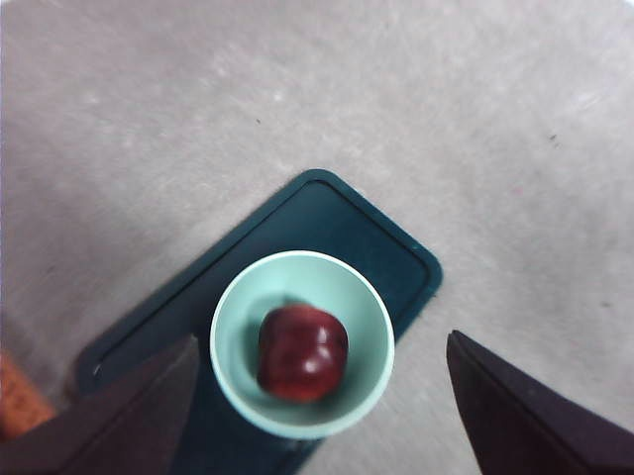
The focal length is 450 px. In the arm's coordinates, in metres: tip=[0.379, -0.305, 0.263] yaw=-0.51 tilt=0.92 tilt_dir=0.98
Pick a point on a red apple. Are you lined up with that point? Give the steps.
Red apple: pixel (302, 338)
Spot straight below the gripper: (290, 452)
Gap right in the picture ≈ 0.003 m
Gap up in the picture ≈ 0.061 m
Picture right, in the arm's axes = (cos(yaw), sin(yaw)) = (cos(-0.51), sin(-0.51)) = (0.873, -0.488)
Picture up, in the arm's axes = (-sin(yaw), cos(yaw)) = (0.488, 0.873)
Move = gap right × picture right + gap up × picture up = 0.003 × (0.873, -0.488) + 0.061 × (0.488, 0.873) = (0.032, 0.052) m
Goal = tip + move = (0.379, -0.305) + (0.032, 0.052) = (0.411, -0.253) m
Distance to move = √(0.032² + 0.052²) = 0.061 m
Lined up (within 0.02 m)? 0.061 ≥ 0.02, so no
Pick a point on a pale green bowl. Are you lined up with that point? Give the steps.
Pale green bowl: pixel (315, 279)
Spot straight below the gripper: (290, 452)
Gap right in the picture ≈ 0.013 m
Gap up in the picture ≈ 0.115 m
Picture right, in the arm's axes = (cos(yaw), sin(yaw)) = (cos(-0.51), sin(-0.51)) = (0.873, -0.488)
Picture up, in the arm's axes = (-sin(yaw), cos(yaw)) = (0.488, 0.873)
Move = gap right × picture right + gap up × picture up = 0.013 × (0.873, -0.488) + 0.115 × (0.488, 0.873) = (0.067, 0.094) m
Goal = tip + move = (0.379, -0.305) + (0.067, 0.094) = (0.446, -0.211) m
Distance to move = √(0.067² + 0.094²) = 0.115 m
Lined up (within 0.02 m)? 0.115 ≥ 0.02, so no
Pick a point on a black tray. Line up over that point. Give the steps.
Black tray: pixel (315, 213)
Spot straight below the gripper: (290, 452)
Gap right in the picture ≈ 0.015 m
Gap up in the picture ≈ 0.197 m
Picture right, in the arm's axes = (cos(yaw), sin(yaw)) = (cos(-0.51), sin(-0.51)) = (0.873, -0.488)
Picture up, in the arm's axes = (-sin(yaw), cos(yaw)) = (0.488, 0.873)
Move = gap right × picture right + gap up × picture up = 0.015 × (0.873, -0.488) + 0.197 × (0.488, 0.873) = (0.109, 0.165) m
Goal = tip + move = (0.379, -0.305) + (0.109, 0.165) = (0.488, -0.140) m
Distance to move = √(0.109² + 0.165²) = 0.198 m
Lined up to begin with (within 0.02 m)? 0.198 ≥ 0.02, so no
